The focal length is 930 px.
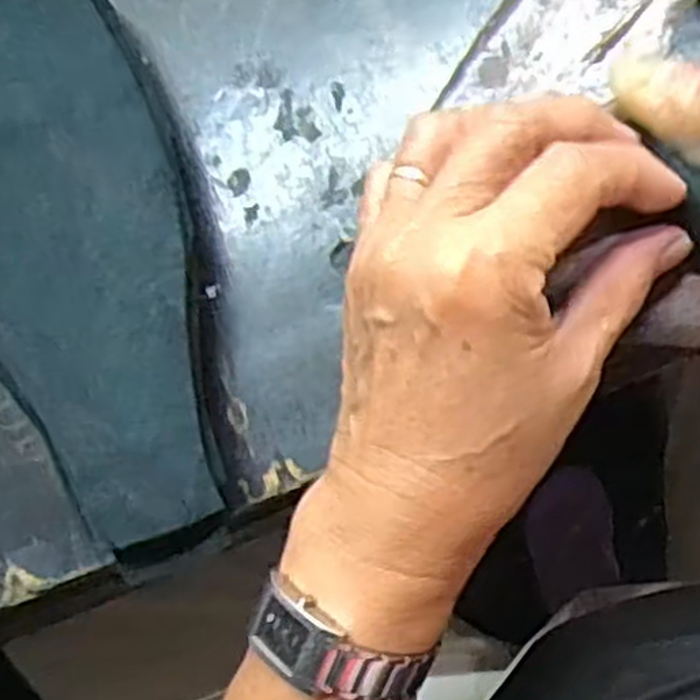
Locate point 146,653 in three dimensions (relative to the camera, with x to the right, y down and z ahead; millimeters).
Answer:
(-100, 150, 458)

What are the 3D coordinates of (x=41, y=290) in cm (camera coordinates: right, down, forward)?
(-9.9, -1.8, 32.0)

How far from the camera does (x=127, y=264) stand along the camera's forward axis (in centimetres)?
31.5

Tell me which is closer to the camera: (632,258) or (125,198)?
(632,258)

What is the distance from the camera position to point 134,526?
29.7 centimetres

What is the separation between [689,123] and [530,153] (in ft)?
0.18

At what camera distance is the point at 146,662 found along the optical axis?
1.497 ft

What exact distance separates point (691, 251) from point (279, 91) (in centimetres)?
15.4

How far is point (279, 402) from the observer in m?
0.32

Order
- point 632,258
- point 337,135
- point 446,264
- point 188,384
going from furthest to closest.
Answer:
1. point 337,135
2. point 188,384
3. point 632,258
4. point 446,264

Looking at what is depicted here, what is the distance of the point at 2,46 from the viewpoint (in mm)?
336

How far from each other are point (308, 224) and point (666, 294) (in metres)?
0.12

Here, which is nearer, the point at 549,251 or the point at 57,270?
the point at 549,251

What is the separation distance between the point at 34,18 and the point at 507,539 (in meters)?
0.74

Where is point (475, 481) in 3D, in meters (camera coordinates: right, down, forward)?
(0.033, 0.035, 0.244)

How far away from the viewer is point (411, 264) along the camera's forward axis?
24.0cm

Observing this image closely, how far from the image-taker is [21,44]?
0.34 metres

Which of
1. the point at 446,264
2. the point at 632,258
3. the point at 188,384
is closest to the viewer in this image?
the point at 446,264

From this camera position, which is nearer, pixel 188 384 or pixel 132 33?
pixel 188 384

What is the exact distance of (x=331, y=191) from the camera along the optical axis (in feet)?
1.10

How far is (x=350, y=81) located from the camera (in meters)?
0.34

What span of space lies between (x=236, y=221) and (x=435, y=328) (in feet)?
0.41
